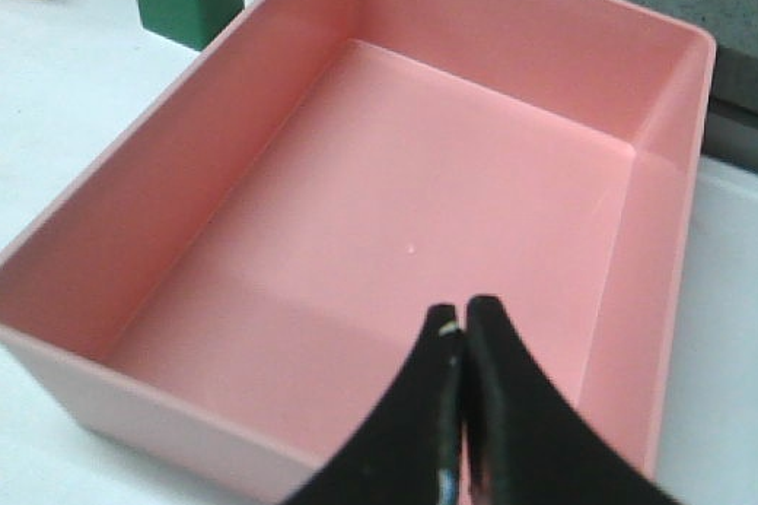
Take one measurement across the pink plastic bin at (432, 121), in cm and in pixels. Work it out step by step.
Real size ≈ 23.7 cm
Edges: (126, 133), (670, 334)
Apparent size = √((670 - 126)² + (334 - 133)²) = 580 px
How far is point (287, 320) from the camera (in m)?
0.363
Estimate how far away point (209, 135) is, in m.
0.360
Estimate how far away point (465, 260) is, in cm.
40.8
